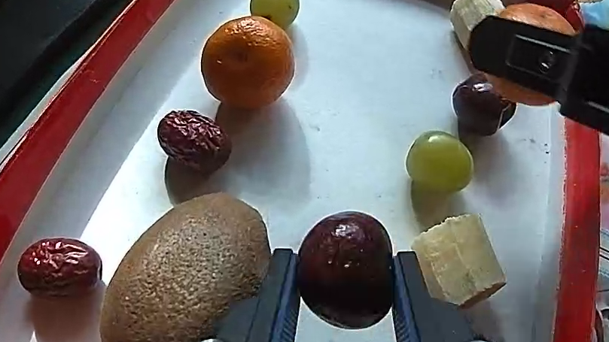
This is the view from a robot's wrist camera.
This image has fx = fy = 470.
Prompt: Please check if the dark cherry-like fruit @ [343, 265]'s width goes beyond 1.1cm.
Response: Yes

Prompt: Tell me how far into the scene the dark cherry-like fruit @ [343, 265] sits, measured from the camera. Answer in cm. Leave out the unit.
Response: 10.9

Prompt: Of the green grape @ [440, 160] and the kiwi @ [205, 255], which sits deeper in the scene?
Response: green grape

